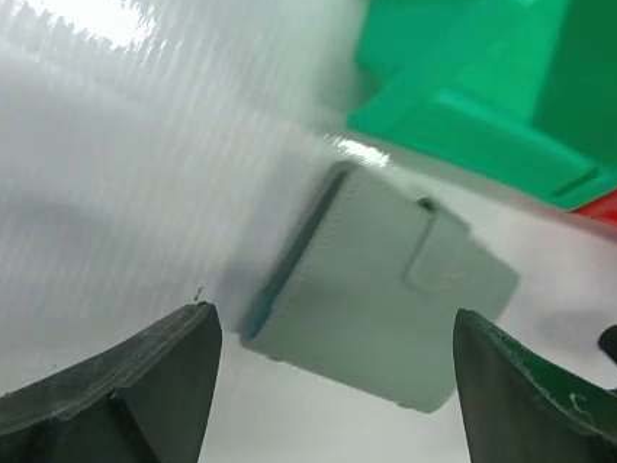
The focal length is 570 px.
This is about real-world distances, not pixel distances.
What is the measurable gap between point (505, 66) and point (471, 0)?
0.341 ft

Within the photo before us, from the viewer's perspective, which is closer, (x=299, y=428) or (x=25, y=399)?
(x=25, y=399)

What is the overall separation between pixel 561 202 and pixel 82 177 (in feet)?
0.605

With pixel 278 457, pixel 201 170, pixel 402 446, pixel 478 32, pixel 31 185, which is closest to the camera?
pixel 478 32

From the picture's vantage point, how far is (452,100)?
17.6cm

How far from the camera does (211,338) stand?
140mm

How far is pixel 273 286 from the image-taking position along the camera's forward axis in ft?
0.691

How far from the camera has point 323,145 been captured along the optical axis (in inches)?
8.38

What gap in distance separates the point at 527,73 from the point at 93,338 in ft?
0.684

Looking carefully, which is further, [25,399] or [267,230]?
[267,230]

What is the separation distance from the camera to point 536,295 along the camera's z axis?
0.963ft

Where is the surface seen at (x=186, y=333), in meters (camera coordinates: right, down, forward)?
(-0.026, 0.021, 0.120)

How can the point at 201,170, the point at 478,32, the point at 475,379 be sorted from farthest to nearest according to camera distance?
the point at 201,170, the point at 478,32, the point at 475,379

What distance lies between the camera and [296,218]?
0.215 meters

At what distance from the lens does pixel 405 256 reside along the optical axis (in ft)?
0.714

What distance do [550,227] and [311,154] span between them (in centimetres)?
14.8

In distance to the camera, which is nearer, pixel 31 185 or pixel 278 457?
pixel 31 185

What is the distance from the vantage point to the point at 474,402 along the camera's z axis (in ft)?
0.379

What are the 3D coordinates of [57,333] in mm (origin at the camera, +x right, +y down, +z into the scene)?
(-80, 32, 183)

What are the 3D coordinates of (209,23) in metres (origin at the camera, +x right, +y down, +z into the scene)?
(-0.032, -0.066, 0.185)

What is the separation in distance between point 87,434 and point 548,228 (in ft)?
0.855

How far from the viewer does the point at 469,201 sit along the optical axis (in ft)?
0.837

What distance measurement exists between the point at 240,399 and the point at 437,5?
0.157m
